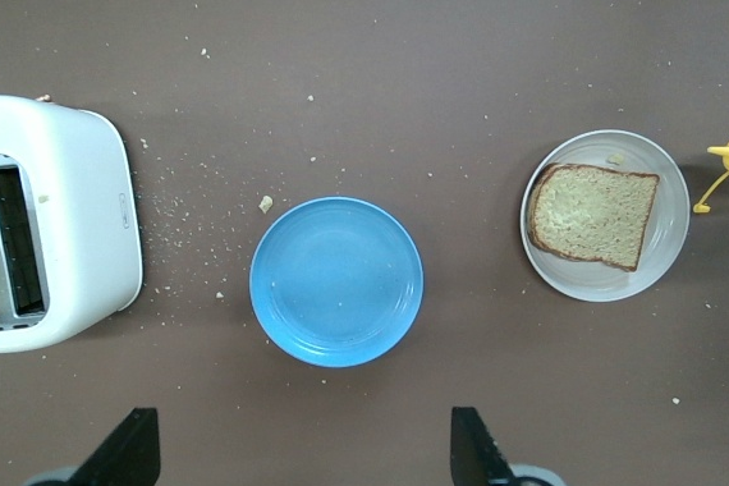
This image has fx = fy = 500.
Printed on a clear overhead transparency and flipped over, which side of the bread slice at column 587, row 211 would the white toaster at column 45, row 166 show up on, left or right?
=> right
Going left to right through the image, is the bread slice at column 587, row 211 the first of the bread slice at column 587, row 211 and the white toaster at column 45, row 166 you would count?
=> no
